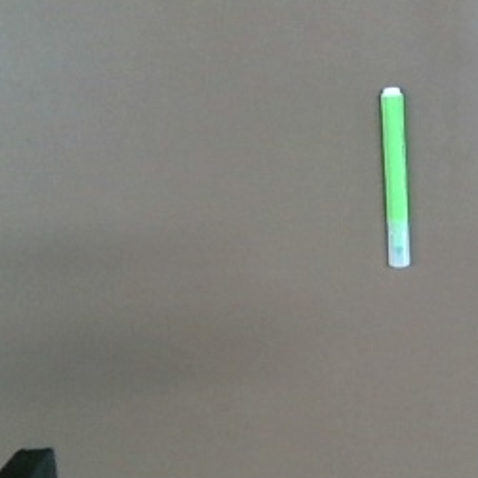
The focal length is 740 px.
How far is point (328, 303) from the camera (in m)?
0.561
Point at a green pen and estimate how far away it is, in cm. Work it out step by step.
Pixel: (389, 99)
Edge pixels: (392, 88), (399, 267)
Apparent size = √((399 - 392)² + (267 - 88)²) = 179 px
Physical size ≈ 13.3 cm
Distance = focal length · physical size / apparent size = 740 · 13.3 / 179 = 55.0 cm
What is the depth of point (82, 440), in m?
0.574
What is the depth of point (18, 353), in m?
0.568
